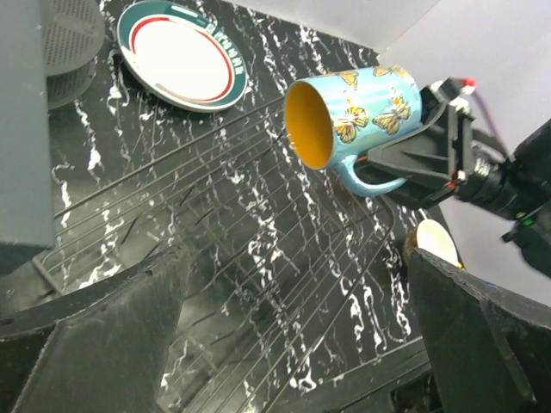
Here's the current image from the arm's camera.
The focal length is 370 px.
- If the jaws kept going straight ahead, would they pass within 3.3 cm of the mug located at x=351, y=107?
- No.
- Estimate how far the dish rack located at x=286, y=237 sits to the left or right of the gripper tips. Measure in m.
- Probably 0.024 m to the left.
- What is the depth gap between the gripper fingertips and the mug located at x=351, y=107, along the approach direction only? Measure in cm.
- About 19.2 cm along the axis.
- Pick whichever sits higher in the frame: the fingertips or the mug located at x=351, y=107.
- In the frame, the mug located at x=351, y=107 appears higher than the fingertips.
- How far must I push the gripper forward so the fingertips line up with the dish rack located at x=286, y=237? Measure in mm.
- 255 mm or so.
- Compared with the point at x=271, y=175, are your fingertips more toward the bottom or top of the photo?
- The fingertips are nearer the bottom of the photo than the point at x=271, y=175.
